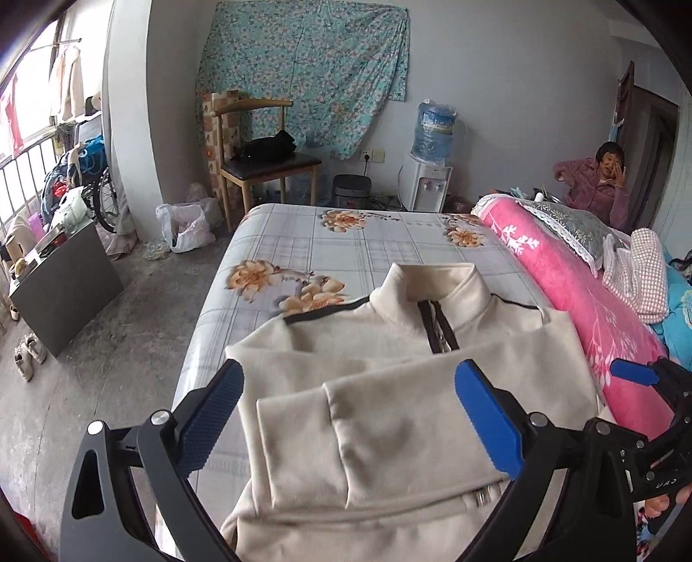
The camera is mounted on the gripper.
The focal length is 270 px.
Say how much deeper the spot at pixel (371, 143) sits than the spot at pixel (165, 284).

Roughly 21.7 inches.

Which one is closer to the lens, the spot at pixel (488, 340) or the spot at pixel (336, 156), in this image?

The spot at pixel (488, 340).

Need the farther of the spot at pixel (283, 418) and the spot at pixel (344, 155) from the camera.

The spot at pixel (344, 155).

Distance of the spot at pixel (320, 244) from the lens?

Roughly 19.0 inches.

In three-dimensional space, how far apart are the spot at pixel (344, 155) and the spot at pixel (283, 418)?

Roughly 65.7 inches.

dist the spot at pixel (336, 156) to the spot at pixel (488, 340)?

Roughly 62.2 inches.

